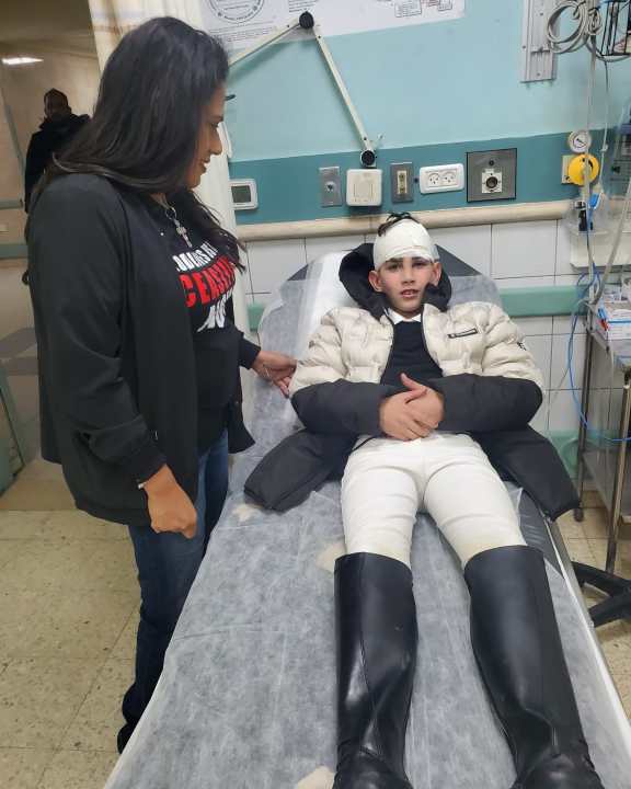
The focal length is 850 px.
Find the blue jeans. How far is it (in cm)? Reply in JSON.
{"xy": [169, 580], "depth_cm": 199.4}
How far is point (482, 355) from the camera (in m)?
2.372
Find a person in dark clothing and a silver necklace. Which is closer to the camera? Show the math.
Person in dark clothing: pixel (141, 319), depth: about 170.0 cm
Silver necklace: pixel (175, 220), depth: about 190.1 cm
Depths: 170.0 < 190.1
Closer to the camera: person in dark clothing
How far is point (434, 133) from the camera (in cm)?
275.6
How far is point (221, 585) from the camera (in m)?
1.908
